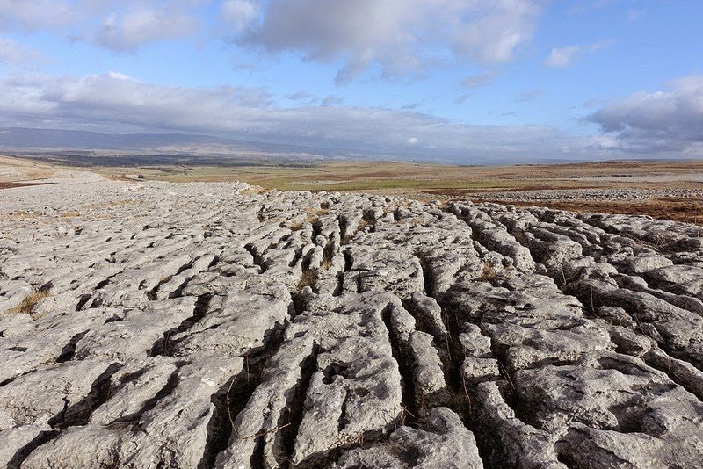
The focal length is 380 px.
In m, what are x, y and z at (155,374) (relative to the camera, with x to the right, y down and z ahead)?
(-5.15, 3.69, 10.05)

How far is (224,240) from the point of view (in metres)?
24.2

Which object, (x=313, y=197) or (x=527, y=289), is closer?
(x=527, y=289)

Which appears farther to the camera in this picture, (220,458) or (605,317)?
(605,317)

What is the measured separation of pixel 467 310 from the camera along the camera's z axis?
1395 centimetres

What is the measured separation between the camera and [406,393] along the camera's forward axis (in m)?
9.99

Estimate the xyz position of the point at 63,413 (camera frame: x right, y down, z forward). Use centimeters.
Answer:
(-715, 444, 948)

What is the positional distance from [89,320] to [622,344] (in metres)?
17.1

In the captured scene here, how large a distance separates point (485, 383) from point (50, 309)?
50.7 ft

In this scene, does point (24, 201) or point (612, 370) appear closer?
point (612, 370)

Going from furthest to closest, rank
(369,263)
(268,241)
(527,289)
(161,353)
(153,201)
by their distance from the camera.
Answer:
(153,201), (268,241), (369,263), (527,289), (161,353)

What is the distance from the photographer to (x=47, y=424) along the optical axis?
901cm

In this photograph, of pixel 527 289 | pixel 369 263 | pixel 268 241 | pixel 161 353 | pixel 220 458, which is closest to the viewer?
pixel 220 458

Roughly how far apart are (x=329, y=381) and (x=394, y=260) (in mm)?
9678

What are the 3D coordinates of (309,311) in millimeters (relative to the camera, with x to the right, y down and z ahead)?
(-1532, 2822, 14000)

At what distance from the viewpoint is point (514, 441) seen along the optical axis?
7699 millimetres

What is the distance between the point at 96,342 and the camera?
11461 millimetres

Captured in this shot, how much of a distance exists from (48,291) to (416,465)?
16157 millimetres

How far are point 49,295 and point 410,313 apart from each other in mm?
14355

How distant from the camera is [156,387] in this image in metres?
9.76

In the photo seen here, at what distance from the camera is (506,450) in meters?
7.66

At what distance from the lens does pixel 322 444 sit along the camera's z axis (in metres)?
7.98

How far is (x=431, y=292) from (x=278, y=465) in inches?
395
